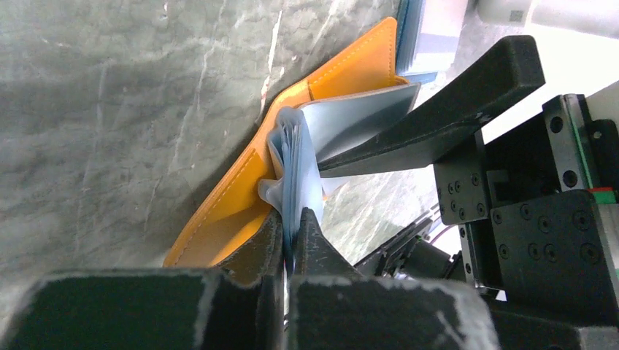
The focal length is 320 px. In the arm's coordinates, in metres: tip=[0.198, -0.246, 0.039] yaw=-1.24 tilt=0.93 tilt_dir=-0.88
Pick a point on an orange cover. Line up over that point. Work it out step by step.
Orange cover: pixel (233, 197)
Spot straight below the gripper: (295, 213)
Gap right in the image ≈ -0.017 m
Gap up in the image ≈ 0.007 m
Image right, in the arm's axes = (cos(yaw), sin(yaw)) = (cos(-1.24), sin(-1.24)) = (0.325, -0.946)
Image up, in the arm's axes = (-sin(yaw), cos(yaw)) = (0.946, 0.325)
Move = gap right × image right + gap up × image up = -0.017 × (0.325, -0.946) + 0.007 × (0.946, 0.325) = (0.001, 0.018) m
New position = tip + move = (0.198, -0.246) + (0.001, 0.018) = (0.199, -0.228) m
Distance to move = √(0.001² + 0.018²) = 0.018 m
Lined up before moving (within 0.02 m)? 0.018 < 0.02, so yes
